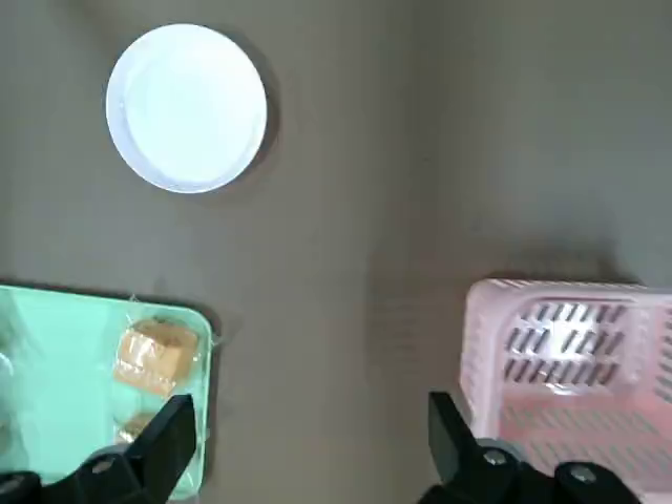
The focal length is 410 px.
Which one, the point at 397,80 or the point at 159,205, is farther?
the point at 159,205

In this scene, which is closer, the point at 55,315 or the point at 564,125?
the point at 564,125

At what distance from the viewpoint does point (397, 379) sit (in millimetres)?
518

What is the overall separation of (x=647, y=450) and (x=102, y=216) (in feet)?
2.189

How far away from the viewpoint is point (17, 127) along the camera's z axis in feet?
1.587

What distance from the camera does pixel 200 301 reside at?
510 millimetres

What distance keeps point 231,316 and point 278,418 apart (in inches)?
5.88

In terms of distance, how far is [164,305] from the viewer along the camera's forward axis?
51.0 centimetres

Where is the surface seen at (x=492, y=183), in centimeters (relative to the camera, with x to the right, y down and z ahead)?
(18.3, -8.3, 47.7)

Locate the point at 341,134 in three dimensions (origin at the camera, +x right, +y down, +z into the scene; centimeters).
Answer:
(0.5, -13.9, 47.4)

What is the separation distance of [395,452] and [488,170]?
1.239 feet

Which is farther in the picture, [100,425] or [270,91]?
[100,425]

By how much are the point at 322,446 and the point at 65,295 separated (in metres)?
0.381

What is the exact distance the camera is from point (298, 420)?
0.531 meters

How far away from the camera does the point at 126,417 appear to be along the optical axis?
535 mm

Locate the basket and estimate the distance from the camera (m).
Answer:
[572, 356], 0.505 m

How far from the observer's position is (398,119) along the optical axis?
46.9cm

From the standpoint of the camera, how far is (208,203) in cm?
49.1

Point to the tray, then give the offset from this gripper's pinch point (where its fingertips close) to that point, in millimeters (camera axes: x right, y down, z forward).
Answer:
[63, 356], offset (-347, 79, 368)
